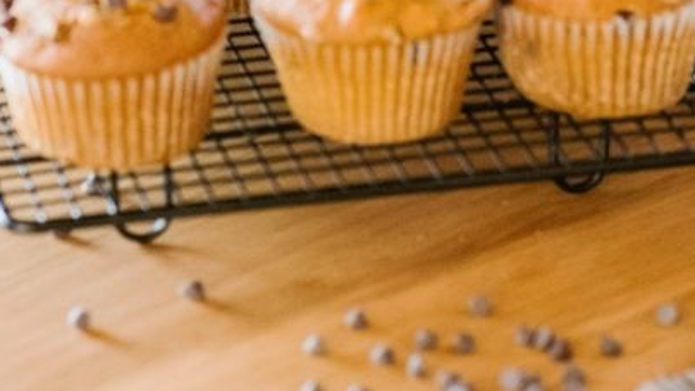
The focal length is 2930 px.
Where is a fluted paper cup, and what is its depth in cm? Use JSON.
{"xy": [602, 59], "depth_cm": 90.7}
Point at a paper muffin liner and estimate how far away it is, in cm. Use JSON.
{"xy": [372, 83], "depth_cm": 89.9}
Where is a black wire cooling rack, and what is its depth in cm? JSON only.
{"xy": [284, 145], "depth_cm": 94.0}
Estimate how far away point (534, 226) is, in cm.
92.0
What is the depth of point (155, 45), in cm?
89.6
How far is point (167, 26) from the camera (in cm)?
90.2
